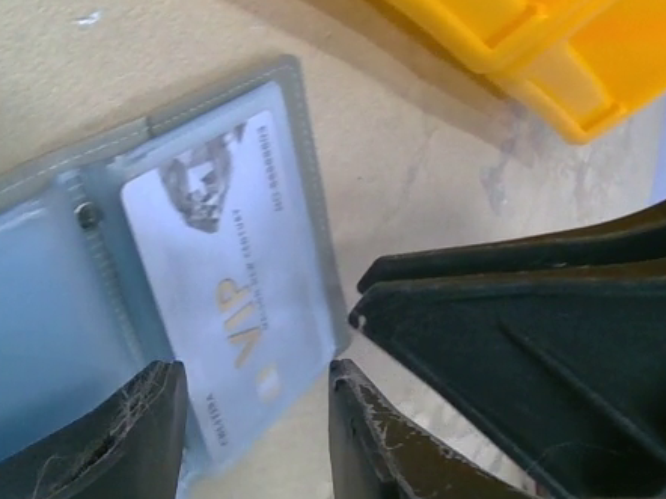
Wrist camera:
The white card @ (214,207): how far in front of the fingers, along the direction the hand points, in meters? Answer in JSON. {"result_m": 0.040}
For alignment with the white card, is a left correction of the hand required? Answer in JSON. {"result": true}
